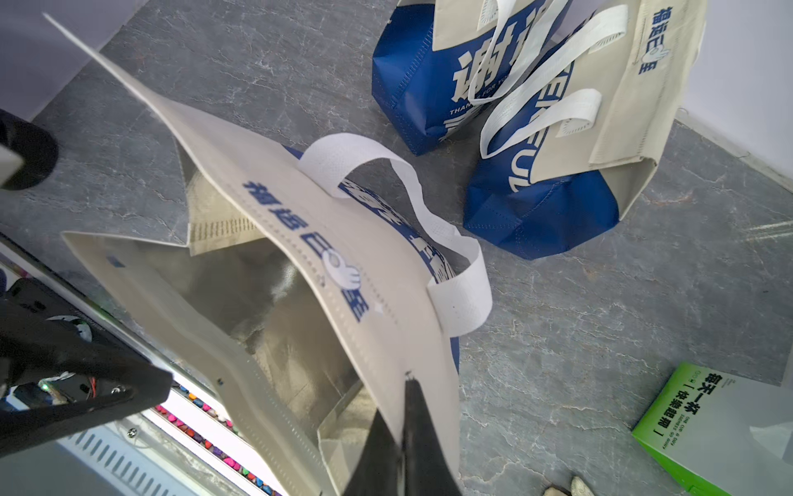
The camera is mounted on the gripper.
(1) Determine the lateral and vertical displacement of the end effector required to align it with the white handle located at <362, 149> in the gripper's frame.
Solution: It's 2.1 cm to the left and 6.3 cm up.
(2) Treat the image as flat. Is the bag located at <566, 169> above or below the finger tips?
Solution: In the image, the bag located at <566, 169> is above the finger tips.
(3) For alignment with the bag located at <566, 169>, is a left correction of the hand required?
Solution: No.
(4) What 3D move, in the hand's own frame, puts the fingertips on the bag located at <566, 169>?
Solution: The hand-frame displacement from the fingertips to the bag located at <566, 169> is 12.3 cm to the right, 4.0 cm up and 14.6 cm forward.
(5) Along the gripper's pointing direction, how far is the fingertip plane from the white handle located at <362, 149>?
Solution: Around 8.8 cm to go.
